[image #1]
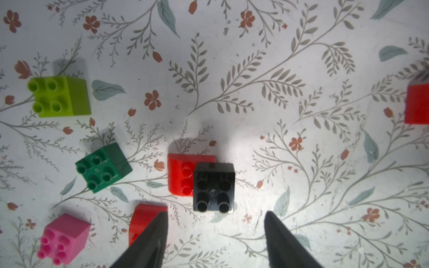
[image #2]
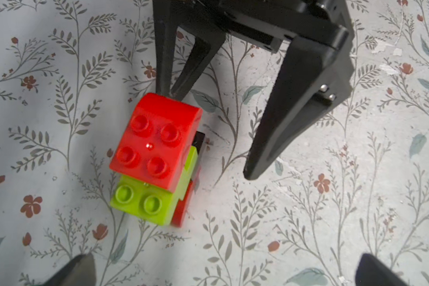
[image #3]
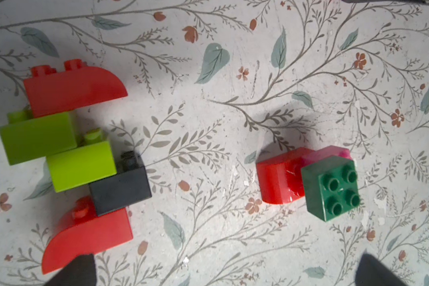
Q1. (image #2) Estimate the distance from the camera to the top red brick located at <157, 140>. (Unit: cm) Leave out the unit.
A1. 14

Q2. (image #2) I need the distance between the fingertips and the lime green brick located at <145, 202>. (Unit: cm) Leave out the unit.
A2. 6

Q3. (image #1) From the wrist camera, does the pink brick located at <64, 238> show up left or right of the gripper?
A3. left

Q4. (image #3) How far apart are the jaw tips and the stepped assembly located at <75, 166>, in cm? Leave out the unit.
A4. 10

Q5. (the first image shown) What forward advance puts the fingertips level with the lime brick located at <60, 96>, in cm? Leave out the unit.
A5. 6

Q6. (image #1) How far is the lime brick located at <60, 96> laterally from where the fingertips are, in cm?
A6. 13 left

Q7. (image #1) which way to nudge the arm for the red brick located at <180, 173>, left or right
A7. left

